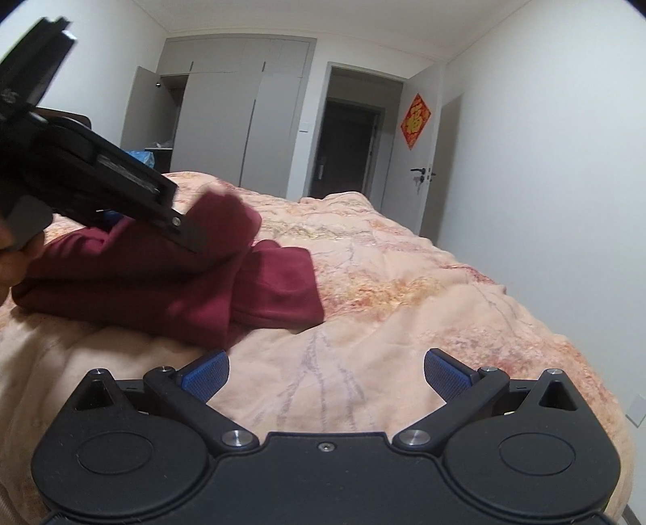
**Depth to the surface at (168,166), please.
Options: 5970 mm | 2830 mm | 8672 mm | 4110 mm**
2830 mm

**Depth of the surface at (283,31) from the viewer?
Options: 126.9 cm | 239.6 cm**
239.6 cm

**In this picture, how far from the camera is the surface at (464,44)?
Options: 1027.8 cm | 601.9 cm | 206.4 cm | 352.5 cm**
206.4 cm

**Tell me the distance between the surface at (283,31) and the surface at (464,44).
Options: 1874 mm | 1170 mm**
1874 mm

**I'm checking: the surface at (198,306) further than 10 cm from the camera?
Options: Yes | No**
Yes

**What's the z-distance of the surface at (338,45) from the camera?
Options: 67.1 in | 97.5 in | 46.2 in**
97.5 in

